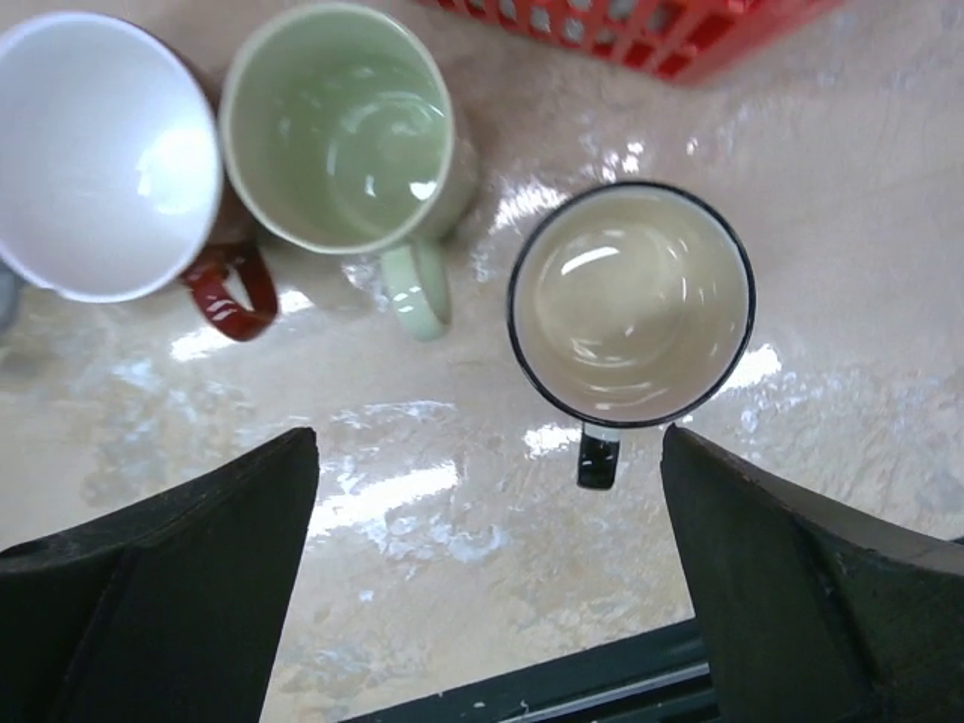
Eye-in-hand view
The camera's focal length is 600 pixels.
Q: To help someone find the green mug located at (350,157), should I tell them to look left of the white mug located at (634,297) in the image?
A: yes
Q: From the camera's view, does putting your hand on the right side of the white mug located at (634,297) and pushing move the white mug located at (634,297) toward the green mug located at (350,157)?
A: yes
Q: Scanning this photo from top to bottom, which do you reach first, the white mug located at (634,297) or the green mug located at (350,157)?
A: the green mug
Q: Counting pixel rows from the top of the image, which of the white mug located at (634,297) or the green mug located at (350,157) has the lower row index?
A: the green mug
